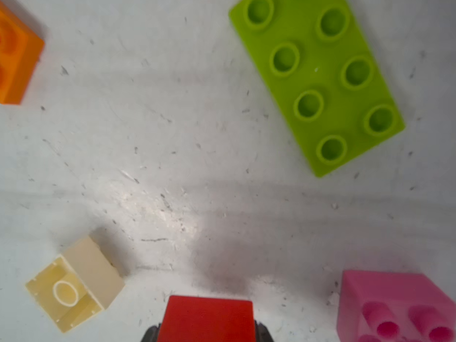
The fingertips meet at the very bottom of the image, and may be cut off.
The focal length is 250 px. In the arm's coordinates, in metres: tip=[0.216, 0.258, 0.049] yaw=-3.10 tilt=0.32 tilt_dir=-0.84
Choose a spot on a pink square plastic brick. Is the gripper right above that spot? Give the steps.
Pink square plastic brick: at (396, 324)
Spot straight below the gripper: (208, 340)
Error right in the image ≈ 0.067 m
Error up in the image ≈ 0.011 m
Image right, in the arm's axes = (cos(yaw), sin(yaw)) = (cos(-3.10), sin(-3.10)) = (-0.999, -0.042)
Image up, in the arm's axes = (-sin(yaw), cos(yaw)) = (0.042, -0.999)
Move = error right * image right + error up * image up = 0.067 * (-0.999, -0.042) + 0.011 * (0.042, -0.999) = (-0.066, -0.014) m
Target = tip + move = (0.216, 0.258) + (-0.066, -0.014) = (0.150, 0.244) m
Length of the move = sqrt((-0.066)^2 + (-0.014)^2) = 0.067 m
Lined up (within 0.02 m)? 0.067 >= 0.02, so no
